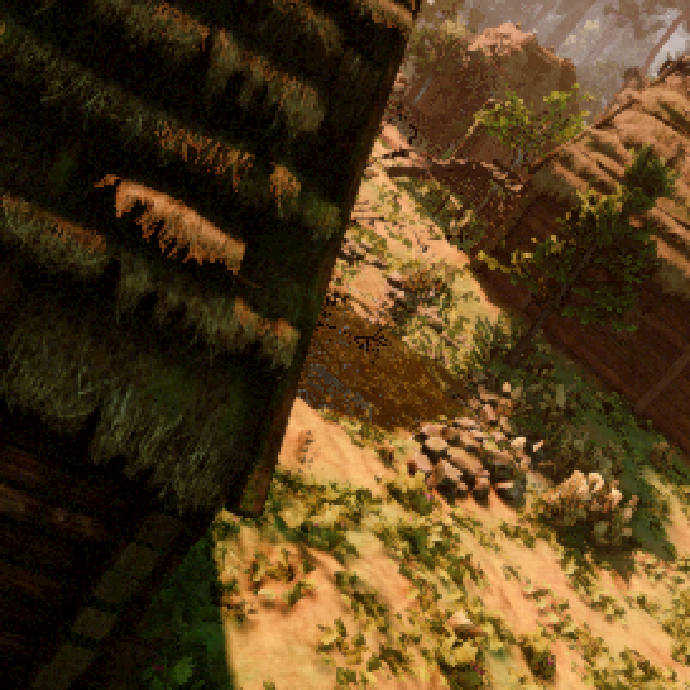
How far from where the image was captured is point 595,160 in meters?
21.8

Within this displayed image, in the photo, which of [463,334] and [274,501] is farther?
[463,334]

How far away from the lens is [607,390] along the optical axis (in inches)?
857

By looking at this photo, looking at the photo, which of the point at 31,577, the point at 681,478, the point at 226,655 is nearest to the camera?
the point at 31,577

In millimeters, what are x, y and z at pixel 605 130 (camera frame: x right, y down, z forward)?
(7414, -6249, 22855)

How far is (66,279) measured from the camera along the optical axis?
17.7 ft

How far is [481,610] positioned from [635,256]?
10421 millimetres

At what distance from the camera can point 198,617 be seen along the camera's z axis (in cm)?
909

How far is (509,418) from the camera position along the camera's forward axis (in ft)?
62.2

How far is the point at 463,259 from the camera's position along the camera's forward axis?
24.1 meters

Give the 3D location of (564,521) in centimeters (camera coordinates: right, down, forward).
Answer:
(408, 318, 1589)

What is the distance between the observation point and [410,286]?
20771 mm

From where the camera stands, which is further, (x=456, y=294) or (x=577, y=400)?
(x=456, y=294)

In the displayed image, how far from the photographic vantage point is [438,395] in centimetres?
1879

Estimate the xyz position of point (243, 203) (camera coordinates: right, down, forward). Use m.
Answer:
(-0.78, -1.11, 6.08)

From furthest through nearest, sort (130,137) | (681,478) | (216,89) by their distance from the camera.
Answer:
(681,478)
(216,89)
(130,137)

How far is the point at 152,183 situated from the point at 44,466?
2274 mm

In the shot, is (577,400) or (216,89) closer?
(216,89)

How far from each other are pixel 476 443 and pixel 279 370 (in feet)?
36.9

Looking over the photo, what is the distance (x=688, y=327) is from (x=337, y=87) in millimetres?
16623

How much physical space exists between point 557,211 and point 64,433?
748 inches

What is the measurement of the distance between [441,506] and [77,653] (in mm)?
8449

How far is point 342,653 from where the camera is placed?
951cm
